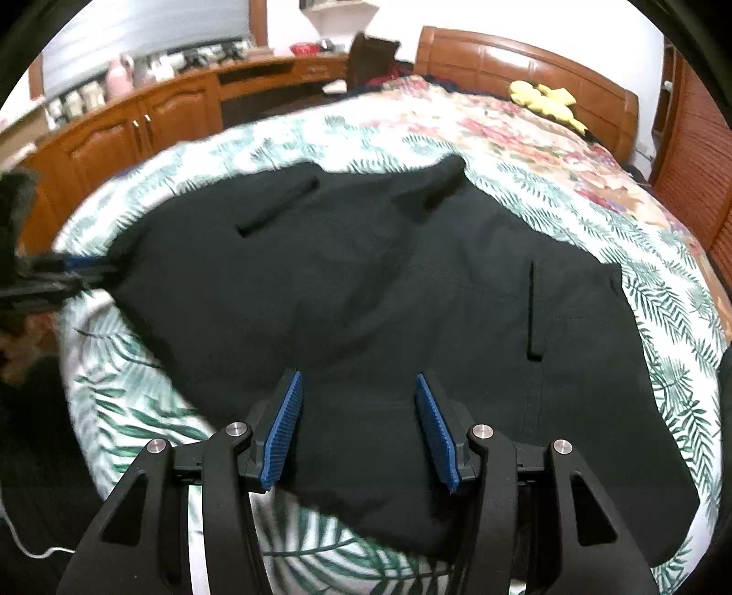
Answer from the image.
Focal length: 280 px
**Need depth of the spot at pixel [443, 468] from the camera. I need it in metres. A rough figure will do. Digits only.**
0.07

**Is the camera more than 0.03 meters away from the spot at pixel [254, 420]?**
Yep.

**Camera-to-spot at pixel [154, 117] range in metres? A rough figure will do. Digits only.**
0.69

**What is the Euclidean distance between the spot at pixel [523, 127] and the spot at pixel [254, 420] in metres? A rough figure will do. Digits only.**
1.38

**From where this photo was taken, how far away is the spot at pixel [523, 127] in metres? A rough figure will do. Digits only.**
0.90

